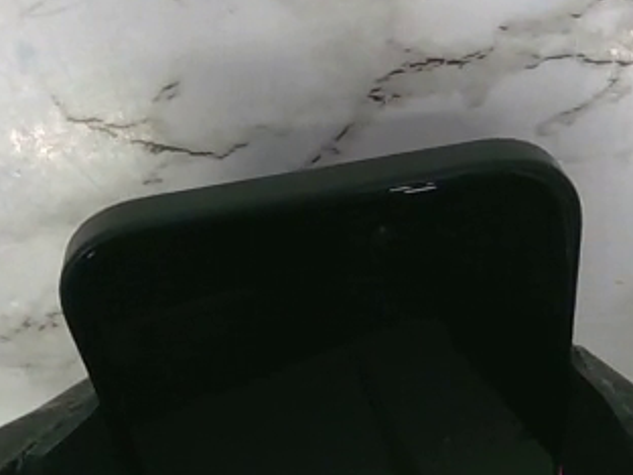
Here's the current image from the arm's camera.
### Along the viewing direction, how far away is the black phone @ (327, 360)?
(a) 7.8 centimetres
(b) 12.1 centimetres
b

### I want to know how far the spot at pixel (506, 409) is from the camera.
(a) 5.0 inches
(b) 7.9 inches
a

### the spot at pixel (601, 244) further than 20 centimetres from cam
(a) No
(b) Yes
a

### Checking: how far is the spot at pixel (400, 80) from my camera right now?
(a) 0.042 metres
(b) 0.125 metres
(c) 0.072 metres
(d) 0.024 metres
b

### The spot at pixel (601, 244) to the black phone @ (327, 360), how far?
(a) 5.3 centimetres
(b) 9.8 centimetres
a

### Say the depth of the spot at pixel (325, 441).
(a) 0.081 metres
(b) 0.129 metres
b

